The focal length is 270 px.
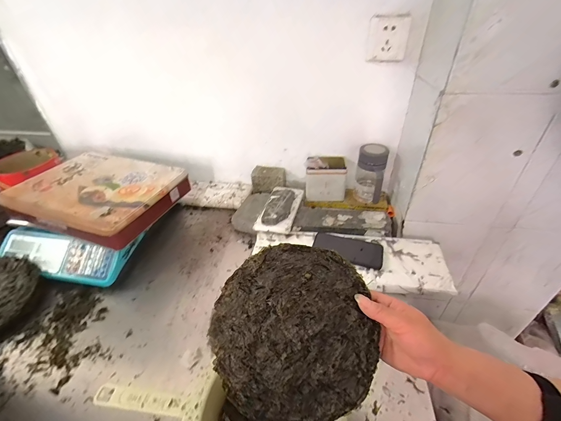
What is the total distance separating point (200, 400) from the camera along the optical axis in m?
0.364

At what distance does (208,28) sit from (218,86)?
5.74 inches

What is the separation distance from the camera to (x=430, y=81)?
59.2 cm

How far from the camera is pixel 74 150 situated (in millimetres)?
988

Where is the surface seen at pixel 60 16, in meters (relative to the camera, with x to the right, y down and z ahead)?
(-0.634, -0.560, 0.772)

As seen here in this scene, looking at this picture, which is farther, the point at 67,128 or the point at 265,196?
the point at 67,128

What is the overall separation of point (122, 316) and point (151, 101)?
659mm

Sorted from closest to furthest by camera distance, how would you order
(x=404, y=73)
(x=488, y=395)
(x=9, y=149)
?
1. (x=488, y=395)
2. (x=404, y=73)
3. (x=9, y=149)

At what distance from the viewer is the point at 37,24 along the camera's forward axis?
0.781m

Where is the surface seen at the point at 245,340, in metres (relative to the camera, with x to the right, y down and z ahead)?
(-0.040, 0.151, 0.310)

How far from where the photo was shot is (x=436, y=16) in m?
0.572

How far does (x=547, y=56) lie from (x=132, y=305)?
885 millimetres

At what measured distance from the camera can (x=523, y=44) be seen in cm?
37.8

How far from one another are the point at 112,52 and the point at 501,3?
95.2 centimetres

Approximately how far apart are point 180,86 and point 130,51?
0.168 metres

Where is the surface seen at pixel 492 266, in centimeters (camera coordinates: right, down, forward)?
(60.8, 16.1, 76.9)

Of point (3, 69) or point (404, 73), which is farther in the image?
point (3, 69)

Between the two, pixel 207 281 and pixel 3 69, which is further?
pixel 3 69

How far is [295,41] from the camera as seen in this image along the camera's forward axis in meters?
0.715

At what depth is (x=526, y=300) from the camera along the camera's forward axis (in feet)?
2.652

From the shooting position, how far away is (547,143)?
1.818 feet

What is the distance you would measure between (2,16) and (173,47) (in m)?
0.493

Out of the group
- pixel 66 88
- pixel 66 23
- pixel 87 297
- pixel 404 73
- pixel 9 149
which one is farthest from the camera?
pixel 9 149
